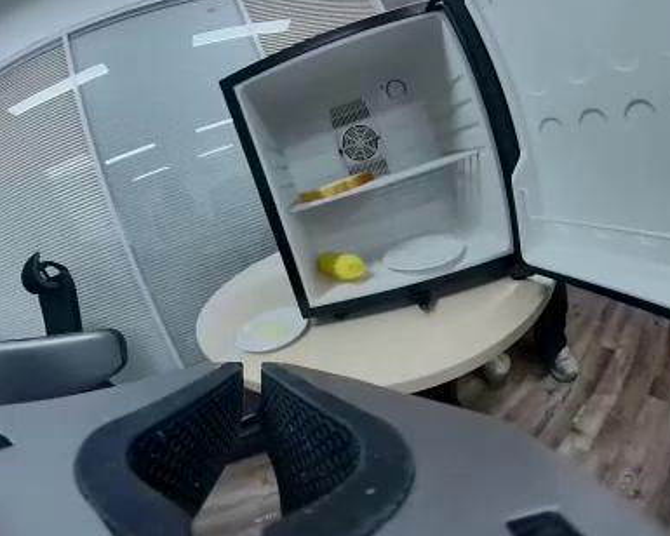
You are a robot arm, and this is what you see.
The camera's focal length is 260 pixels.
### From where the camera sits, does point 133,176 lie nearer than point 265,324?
No

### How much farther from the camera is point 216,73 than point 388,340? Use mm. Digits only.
699

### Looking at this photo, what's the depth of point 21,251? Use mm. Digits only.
760

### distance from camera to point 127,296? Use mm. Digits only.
1098

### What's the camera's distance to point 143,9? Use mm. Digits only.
824

